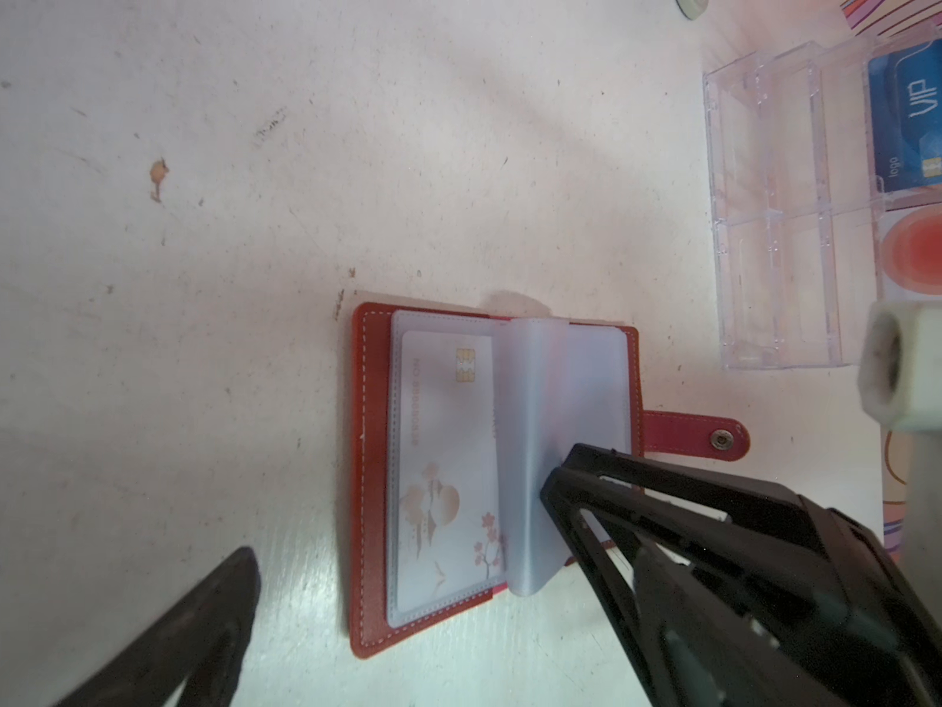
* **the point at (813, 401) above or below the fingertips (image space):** above
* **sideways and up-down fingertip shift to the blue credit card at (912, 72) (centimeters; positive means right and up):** (29.8, 12.2)
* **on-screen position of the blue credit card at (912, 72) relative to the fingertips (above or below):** above
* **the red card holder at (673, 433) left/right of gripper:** right
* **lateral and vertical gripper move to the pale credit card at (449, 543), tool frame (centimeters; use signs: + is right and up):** (0.2, -3.2)
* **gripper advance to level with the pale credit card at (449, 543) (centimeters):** 3.4
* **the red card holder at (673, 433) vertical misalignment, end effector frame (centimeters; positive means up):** -4.4
